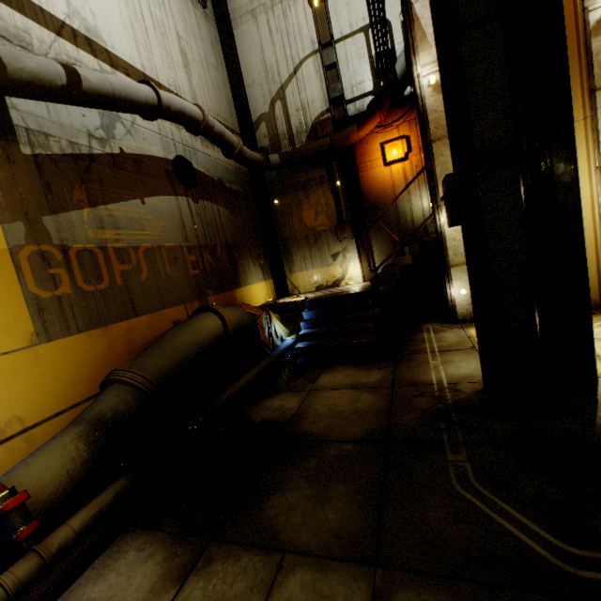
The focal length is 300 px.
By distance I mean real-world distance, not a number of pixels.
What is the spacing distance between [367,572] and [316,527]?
1.91 ft

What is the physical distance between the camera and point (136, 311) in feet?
19.3

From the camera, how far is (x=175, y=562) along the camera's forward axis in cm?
264

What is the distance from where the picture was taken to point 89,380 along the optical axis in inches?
192

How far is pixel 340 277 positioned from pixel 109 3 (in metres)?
9.10

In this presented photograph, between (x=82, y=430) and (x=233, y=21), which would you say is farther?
(x=233, y=21)

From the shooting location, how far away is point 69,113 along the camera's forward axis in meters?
5.24

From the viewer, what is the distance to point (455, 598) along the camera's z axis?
6.41 ft

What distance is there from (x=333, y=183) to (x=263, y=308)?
5.20 meters

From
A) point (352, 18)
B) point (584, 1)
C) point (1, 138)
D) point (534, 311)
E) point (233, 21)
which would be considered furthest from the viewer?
point (233, 21)

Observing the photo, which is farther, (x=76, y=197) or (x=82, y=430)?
(x=76, y=197)

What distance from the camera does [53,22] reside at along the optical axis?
5207 millimetres

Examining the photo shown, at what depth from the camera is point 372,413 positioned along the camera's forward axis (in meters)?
4.34

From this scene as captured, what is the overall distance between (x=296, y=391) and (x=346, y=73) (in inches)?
398

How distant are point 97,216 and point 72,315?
1873 mm

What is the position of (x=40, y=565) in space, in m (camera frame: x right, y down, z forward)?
(-2.27, 2.32, 2.63)

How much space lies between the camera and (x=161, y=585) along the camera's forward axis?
2.46m

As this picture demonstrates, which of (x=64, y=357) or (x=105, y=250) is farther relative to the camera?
(x=105, y=250)

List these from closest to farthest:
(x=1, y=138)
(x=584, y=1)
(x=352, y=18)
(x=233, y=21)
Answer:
(x=1, y=138)
(x=584, y=1)
(x=352, y=18)
(x=233, y=21)

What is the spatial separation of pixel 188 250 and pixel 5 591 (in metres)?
6.26

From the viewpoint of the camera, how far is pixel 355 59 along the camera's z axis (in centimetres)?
962

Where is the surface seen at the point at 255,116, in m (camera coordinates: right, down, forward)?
(-1.64, -6.73, 11.02)

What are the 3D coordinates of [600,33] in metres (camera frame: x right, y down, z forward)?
(5.87, -5.22, 5.88)
